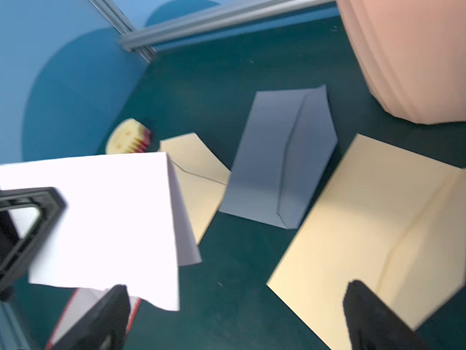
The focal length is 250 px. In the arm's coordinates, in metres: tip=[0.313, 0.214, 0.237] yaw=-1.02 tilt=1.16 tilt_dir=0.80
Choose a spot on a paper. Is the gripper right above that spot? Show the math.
Paper: pixel (384, 232)
Where the gripper would land: (340, 334)
Error right in the image ≈ 0.069 m
Error up in the image ≈ 0.087 m
Image right, in the arm's axes = (cos(yaw), sin(yaw)) = (cos(-1.02), sin(-1.02)) = (0.523, -0.852)
Image up, in the arm's axes = (-sin(yaw), cos(yaw)) = (0.852, 0.523)
Move = error right × image right + error up × image up = 0.069 × (0.523, -0.852) + 0.087 × (0.852, 0.523) = (0.110, -0.013) m
Target = tip + move = (0.313, 0.214) + (0.110, -0.013) = (0.423, 0.201) m
Length of the move = √(0.110² + (-0.013)²) = 0.111 m
Lined up (within 0.02 m)? 0.111 ≥ 0.02, so no
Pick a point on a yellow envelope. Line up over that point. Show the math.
Yellow envelope: pixel (202, 173)
Where the gripper would land: (340, 334)
Error right in the image ≈ -0.181 m
Error up in the image ≈ 0.233 m
Image right, in the arm's axes = (cos(yaw), sin(yaw)) = (cos(-1.02), sin(-1.02)) = (0.523, -0.852)
Image up, in the arm's axes = (-sin(yaw), cos(yaw)) = (0.852, 0.523)
Move = error right × image right + error up × image up = -0.181 × (0.523, -0.852) + 0.233 × (0.852, 0.523) = (0.104, 0.276) m
Target = tip + move = (0.313, 0.214) + (0.104, 0.276) = (0.417, 0.490) m
Length of the move = √(0.104² + 0.276²) = 0.295 m
Lined up to begin with (within 0.02 m)? 0.295 ≥ 0.02, so no
